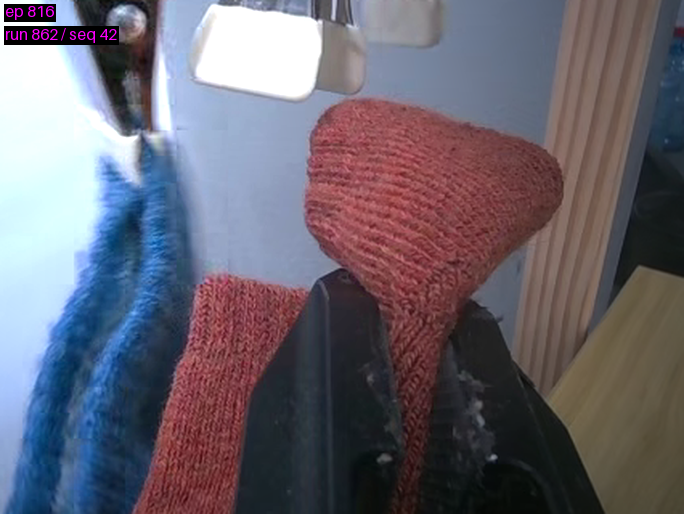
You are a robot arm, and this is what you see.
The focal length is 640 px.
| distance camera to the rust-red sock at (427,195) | 8.2 cm |
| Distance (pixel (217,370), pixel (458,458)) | 4.1 cm |
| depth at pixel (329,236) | 8.7 cm |
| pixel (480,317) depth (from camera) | 7.8 cm |
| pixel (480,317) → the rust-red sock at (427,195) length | 1.7 cm |
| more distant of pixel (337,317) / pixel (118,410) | pixel (118,410) |
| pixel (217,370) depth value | 9.3 cm |
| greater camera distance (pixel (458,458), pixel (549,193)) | pixel (549,193) |
